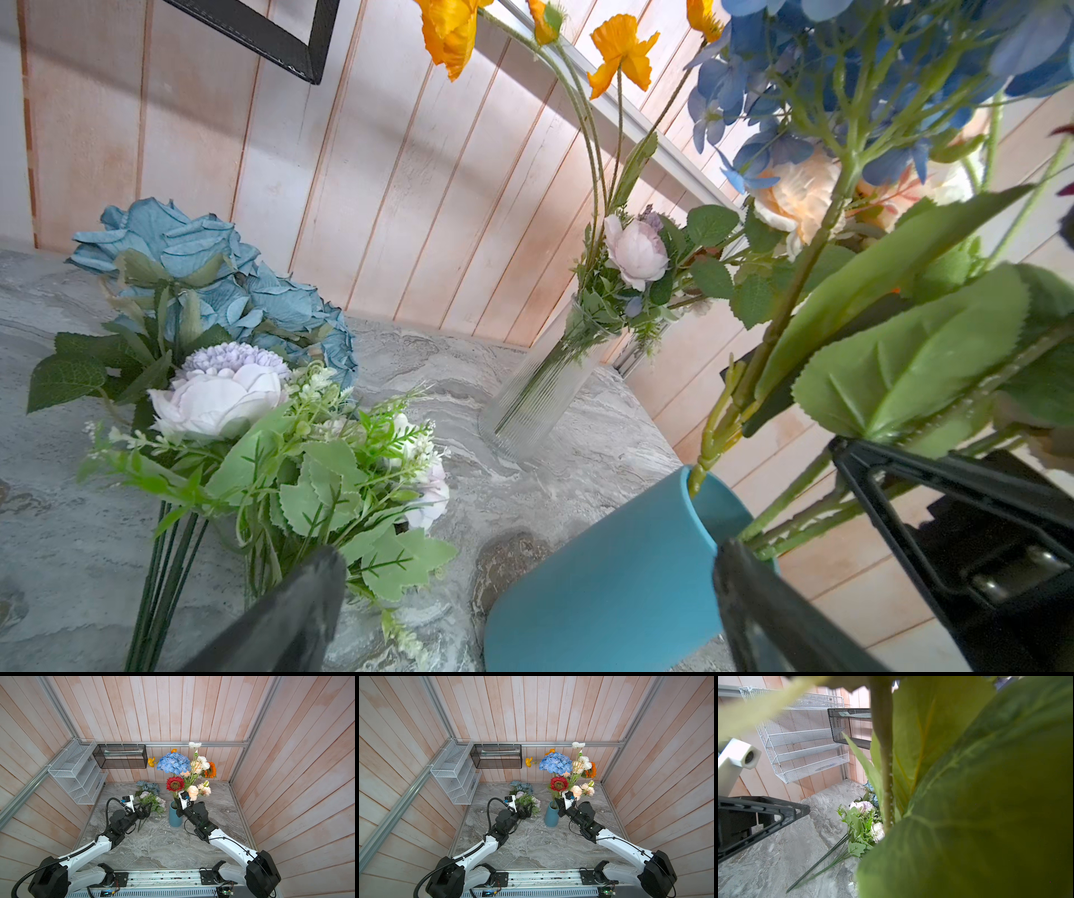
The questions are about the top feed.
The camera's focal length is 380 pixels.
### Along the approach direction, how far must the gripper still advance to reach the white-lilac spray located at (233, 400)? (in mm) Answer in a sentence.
Ignoring sideways offset, the white-lilac spray located at (233, 400) is ahead of the fingertips along the gripper's axis by 103 mm.

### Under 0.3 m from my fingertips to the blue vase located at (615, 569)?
Yes.

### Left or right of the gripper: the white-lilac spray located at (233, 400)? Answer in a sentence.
In this image, the white-lilac spray located at (233, 400) sits on the gripper's left.

